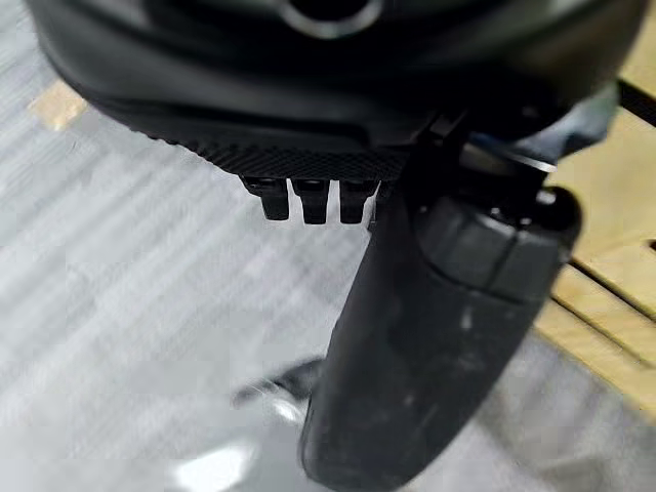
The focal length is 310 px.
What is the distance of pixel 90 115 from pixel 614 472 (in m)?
1.349

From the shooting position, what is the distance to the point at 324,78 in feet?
0.153

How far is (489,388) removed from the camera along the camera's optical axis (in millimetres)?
64

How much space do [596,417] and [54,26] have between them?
0.820 m

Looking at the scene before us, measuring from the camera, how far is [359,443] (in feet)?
0.253

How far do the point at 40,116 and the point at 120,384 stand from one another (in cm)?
69.8

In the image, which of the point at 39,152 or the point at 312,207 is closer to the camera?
the point at 312,207

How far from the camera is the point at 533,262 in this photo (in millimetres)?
49

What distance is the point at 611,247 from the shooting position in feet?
0.887

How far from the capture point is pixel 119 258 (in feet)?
2.090

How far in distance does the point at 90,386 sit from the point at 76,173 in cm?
47.3

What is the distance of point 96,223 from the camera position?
66.2 centimetres

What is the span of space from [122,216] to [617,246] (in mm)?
820

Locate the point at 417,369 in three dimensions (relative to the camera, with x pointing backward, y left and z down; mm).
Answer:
(-62, -15, 22)

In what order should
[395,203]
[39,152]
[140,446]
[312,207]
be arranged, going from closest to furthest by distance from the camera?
[395,203]
[312,207]
[140,446]
[39,152]

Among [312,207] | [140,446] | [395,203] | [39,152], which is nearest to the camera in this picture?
[395,203]

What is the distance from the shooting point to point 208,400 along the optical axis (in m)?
0.553

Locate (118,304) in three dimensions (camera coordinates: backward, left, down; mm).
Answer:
(-604, 435, 86)

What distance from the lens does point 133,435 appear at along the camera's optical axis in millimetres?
528

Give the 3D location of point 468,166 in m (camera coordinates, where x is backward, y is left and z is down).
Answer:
(-0.053, -0.021, -0.016)

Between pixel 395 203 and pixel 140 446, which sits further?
pixel 140 446

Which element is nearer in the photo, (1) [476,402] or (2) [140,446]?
(1) [476,402]

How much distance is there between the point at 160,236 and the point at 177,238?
3.7cm
